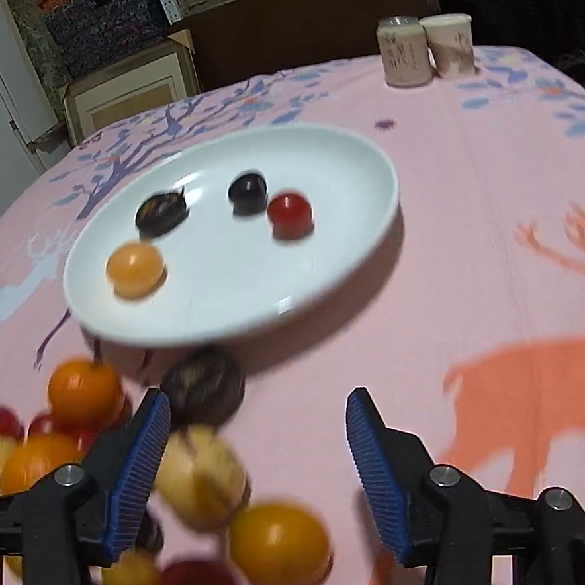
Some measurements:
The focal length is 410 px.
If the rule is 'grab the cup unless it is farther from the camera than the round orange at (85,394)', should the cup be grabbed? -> No.
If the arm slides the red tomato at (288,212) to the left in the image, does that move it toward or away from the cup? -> Away from.
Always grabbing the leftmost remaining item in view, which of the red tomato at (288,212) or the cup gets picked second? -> The cup.
